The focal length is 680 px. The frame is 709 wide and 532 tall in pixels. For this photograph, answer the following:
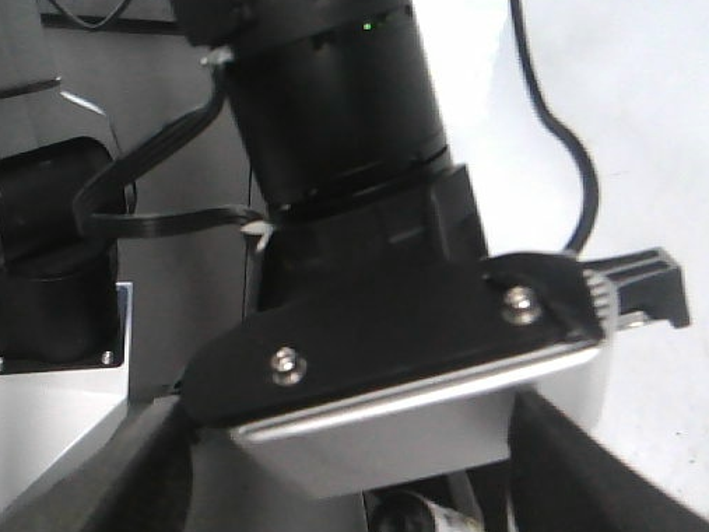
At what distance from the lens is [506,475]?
205 millimetres

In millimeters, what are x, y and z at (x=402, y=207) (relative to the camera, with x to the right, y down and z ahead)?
(12, -15, 171)

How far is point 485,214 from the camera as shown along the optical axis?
0.459m

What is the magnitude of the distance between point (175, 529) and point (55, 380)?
0.413 m

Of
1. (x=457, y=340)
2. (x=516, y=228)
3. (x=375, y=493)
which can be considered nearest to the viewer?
(x=457, y=340)

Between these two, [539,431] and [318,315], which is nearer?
[539,431]

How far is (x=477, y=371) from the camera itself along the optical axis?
0.115 metres

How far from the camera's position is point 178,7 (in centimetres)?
16.8

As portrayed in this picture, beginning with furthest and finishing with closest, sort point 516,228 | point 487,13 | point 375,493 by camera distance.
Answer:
point 487,13
point 516,228
point 375,493

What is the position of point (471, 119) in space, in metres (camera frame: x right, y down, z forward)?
(0.089, -0.111, 0.520)

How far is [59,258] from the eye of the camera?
1.415 feet

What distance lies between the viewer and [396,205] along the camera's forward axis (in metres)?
0.171

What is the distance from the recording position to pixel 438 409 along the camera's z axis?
0.113 m

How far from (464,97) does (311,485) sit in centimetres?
46.3

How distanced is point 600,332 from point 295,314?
2.26 inches

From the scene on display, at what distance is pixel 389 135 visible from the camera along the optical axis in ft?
0.561

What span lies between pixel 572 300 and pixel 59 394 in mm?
431

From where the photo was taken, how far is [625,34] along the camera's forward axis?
45.9cm

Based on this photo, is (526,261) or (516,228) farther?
(516,228)

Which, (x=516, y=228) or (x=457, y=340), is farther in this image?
(x=516, y=228)

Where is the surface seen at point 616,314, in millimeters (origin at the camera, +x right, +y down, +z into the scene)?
(47, 9, 124)

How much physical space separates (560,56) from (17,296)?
0.400 meters
